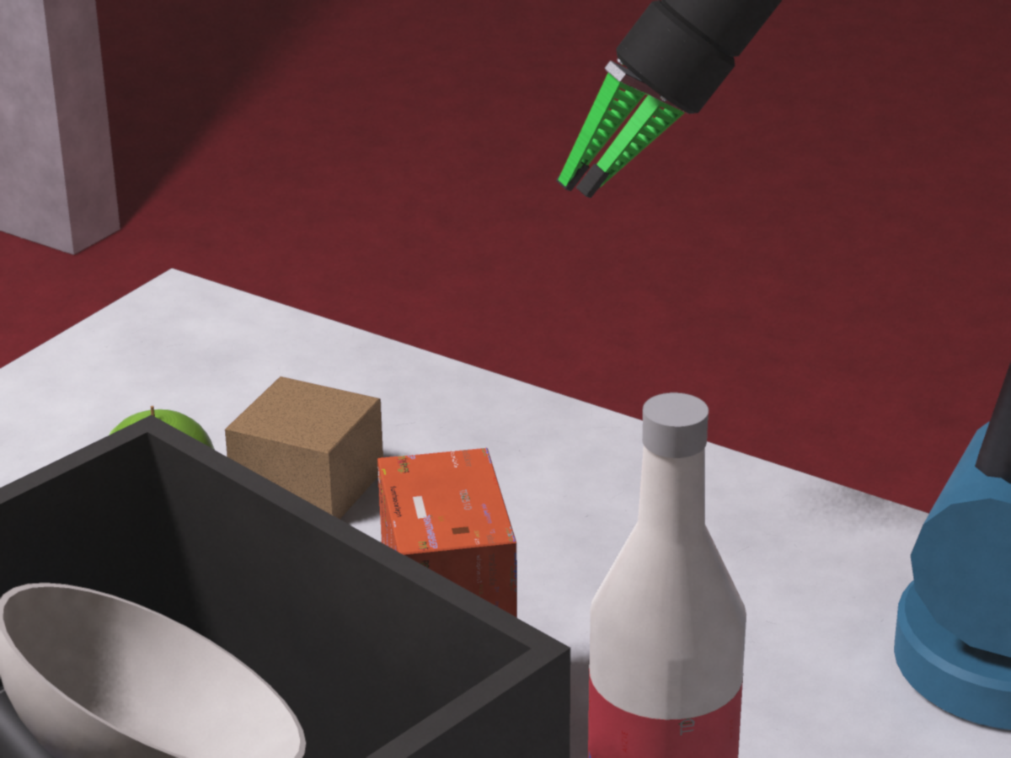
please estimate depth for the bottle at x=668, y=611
about 1.02 m
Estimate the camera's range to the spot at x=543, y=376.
about 2.98 m
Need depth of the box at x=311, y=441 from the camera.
about 1.44 m
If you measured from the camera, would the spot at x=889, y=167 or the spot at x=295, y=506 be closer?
the spot at x=295, y=506
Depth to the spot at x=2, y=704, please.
about 1.01 m
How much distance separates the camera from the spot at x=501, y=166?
about 3.58 m
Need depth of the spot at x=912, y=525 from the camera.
about 1.45 m
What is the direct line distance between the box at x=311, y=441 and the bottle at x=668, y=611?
about 0.47 m
